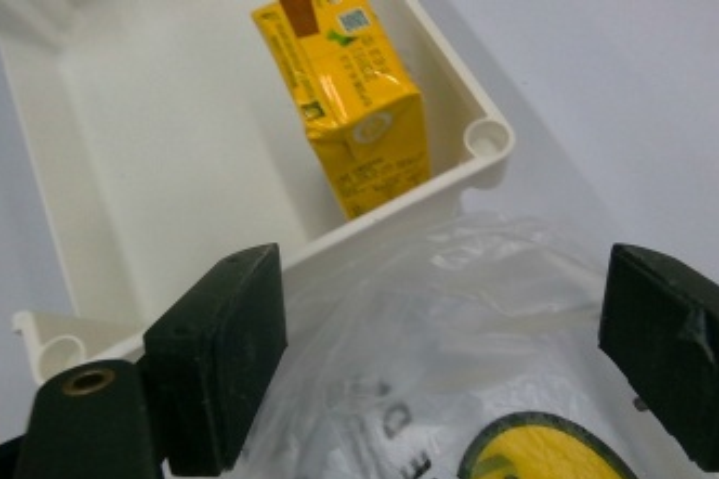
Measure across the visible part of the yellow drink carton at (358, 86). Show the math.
True size ≈ 3.7 cm
Edge pixels: (301, 116), (402, 65)
Size in the image = √((402 - 301)² + (116 - 65)²) = 113 px
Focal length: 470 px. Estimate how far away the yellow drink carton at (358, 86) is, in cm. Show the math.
Distance from the camera = focal length · true size / size in the image = 470 · 3.7 / 113 = 15.4 cm
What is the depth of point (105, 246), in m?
0.26
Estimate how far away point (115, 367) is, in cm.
6.8
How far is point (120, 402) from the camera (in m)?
0.06
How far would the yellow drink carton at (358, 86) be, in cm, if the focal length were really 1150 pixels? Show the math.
Distance from the camera = focal length · true size / size in the image = 1150 · 3.7 / 113 = 37.7 cm
